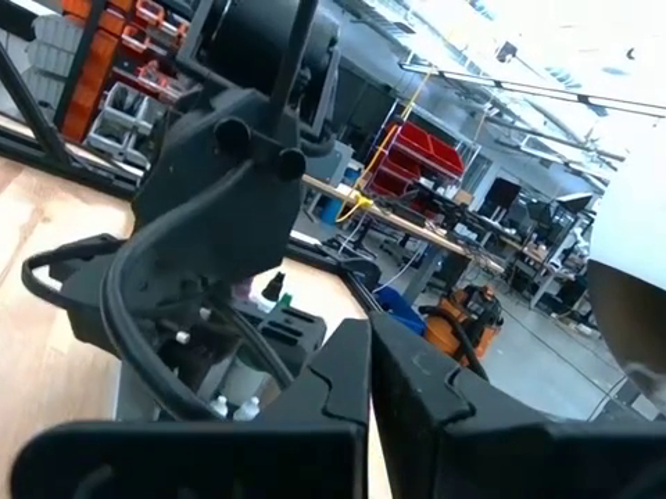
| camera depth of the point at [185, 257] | 0.6 ft |
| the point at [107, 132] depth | 6.7 ft |
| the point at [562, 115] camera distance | 15.7 ft |
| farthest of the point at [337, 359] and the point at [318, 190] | the point at [318, 190] |
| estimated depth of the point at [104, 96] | 6.9 ft |
